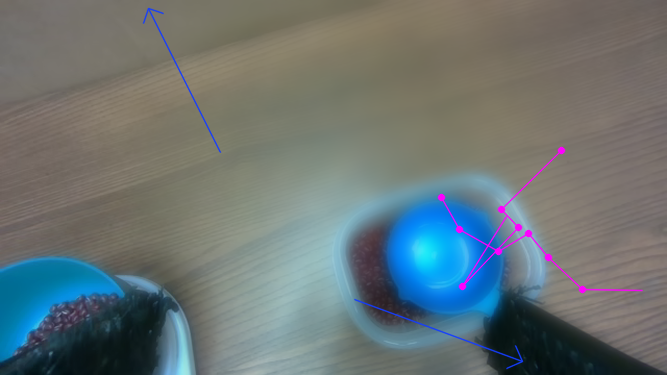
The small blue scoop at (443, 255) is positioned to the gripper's right.
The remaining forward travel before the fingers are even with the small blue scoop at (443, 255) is 6.6 inches.
